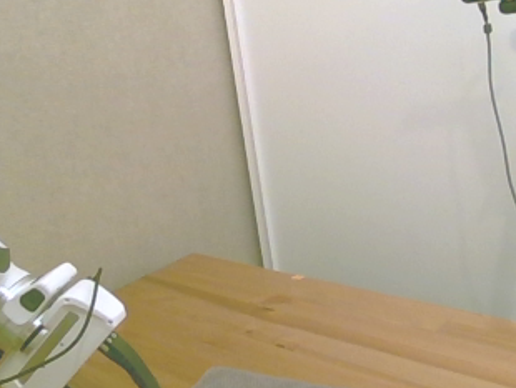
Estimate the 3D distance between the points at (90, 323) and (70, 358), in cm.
5.9
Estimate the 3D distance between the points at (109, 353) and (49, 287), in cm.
11.0
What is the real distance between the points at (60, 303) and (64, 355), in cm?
7.3
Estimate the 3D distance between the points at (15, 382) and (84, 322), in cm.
14.2
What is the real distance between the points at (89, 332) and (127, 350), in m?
0.055
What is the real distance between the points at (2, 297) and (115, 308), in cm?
13.3
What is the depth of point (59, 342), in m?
0.796
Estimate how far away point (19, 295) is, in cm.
77.6
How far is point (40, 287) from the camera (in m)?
0.762
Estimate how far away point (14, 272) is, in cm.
80.3
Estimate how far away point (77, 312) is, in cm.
77.8
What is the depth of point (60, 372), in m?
0.807
